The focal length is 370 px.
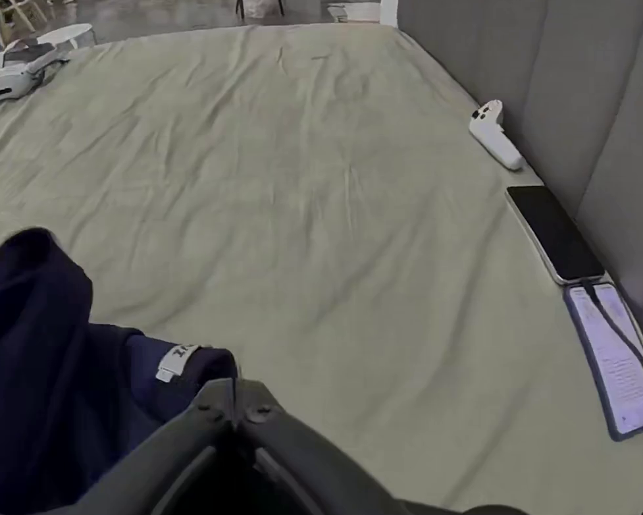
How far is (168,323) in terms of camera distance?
299 mm

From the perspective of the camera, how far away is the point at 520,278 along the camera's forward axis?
0.356 meters

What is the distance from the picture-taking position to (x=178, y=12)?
2970 millimetres

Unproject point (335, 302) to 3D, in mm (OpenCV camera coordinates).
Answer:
(13, 39, 327)

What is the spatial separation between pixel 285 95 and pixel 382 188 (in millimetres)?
268

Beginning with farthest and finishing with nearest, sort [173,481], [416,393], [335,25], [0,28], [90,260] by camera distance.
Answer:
[0,28], [335,25], [90,260], [416,393], [173,481]

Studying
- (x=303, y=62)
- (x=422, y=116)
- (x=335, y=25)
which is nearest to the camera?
(x=422, y=116)

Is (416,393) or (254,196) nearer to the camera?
(416,393)

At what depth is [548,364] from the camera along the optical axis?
295 mm

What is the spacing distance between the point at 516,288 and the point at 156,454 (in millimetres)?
360

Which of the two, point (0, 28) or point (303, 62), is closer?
point (303, 62)

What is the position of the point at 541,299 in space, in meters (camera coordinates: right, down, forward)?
(0.222, 0.045, 0.339)

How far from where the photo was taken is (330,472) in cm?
7.0

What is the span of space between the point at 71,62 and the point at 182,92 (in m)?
0.480

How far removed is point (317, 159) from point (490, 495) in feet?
1.312

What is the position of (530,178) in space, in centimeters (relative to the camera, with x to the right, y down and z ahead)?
(29.3, -9.9, 46.9)

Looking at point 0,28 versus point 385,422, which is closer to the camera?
point 385,422

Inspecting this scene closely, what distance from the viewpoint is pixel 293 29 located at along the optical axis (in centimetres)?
86.2

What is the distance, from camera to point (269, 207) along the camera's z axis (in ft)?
1.311

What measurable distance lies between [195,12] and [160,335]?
12.107 ft

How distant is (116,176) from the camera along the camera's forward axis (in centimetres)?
42.0

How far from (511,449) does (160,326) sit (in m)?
0.302

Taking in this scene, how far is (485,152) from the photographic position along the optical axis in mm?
501
